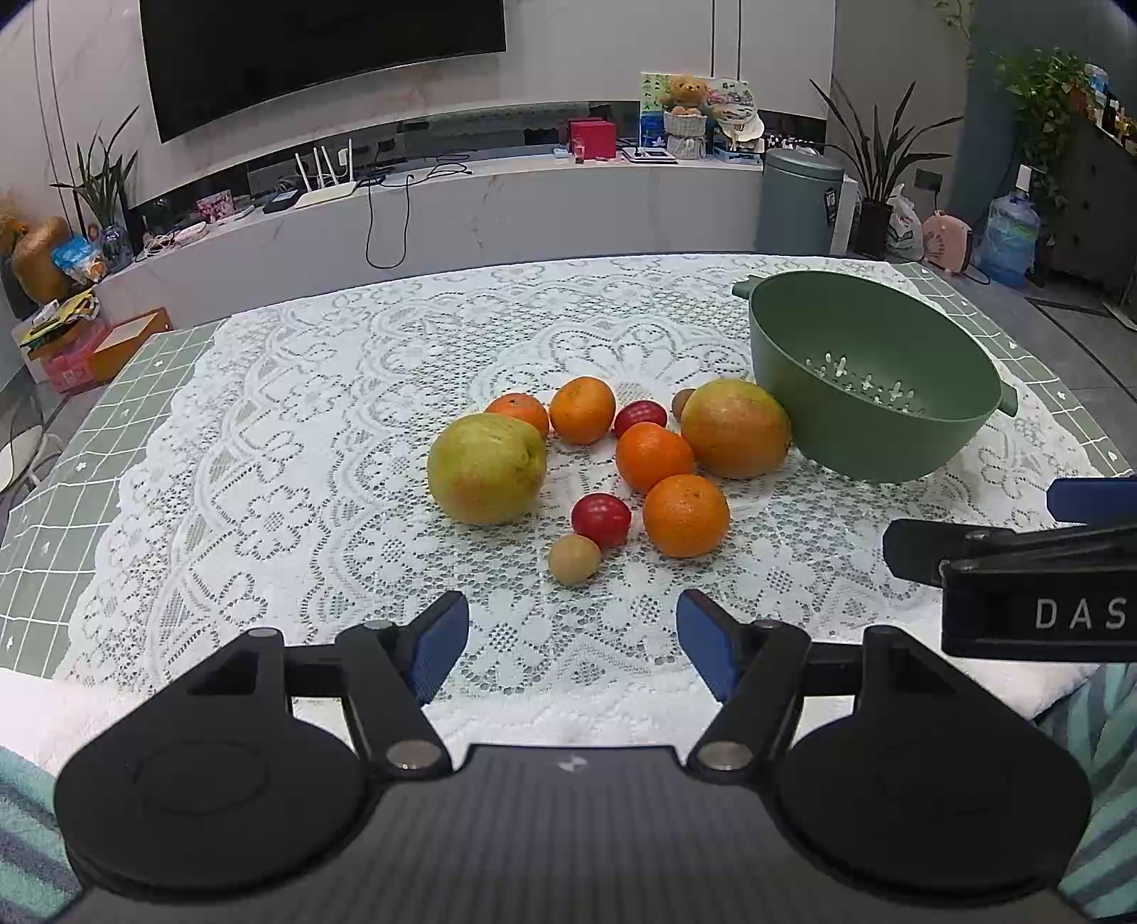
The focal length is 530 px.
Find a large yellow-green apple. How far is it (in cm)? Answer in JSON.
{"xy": [487, 460], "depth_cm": 27.4}
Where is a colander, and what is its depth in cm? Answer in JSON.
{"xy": [882, 389], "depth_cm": 40.0}
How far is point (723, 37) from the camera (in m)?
1.30
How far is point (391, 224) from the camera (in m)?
1.43
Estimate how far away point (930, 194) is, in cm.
174.2
